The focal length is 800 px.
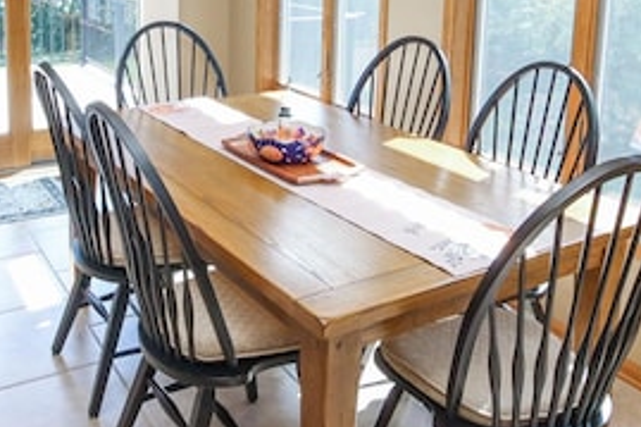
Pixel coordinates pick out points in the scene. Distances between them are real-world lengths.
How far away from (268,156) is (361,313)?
892 mm

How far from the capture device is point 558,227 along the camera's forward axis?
60.5 inches

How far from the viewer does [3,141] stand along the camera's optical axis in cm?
445

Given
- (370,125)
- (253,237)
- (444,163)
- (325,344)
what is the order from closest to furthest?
(325,344) → (253,237) → (444,163) → (370,125)

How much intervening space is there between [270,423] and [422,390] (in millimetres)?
794

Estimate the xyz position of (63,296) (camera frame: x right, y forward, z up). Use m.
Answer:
(-1.01, 3.16, -0.32)

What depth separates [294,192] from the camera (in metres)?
2.09

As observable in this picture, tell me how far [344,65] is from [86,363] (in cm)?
205

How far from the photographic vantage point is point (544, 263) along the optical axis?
71.2 inches

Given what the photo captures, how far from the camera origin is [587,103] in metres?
2.27

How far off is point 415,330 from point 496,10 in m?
1.76

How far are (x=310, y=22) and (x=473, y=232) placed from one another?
2.69 m

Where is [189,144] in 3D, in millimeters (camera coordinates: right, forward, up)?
(-411, 2468, 218)

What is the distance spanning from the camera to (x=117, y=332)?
2.44m

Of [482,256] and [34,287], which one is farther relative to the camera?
[34,287]

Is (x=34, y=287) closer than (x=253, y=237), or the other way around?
(x=253, y=237)

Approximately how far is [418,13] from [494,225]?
1699 millimetres

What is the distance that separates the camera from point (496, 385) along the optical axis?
1586 mm

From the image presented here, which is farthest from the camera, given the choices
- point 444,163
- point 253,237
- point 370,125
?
point 370,125

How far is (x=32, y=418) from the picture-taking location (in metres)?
2.43

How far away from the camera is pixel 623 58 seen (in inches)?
107

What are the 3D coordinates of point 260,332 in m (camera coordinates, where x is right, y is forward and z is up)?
(-0.14, 1.92, -0.27)

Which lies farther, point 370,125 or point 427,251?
point 370,125
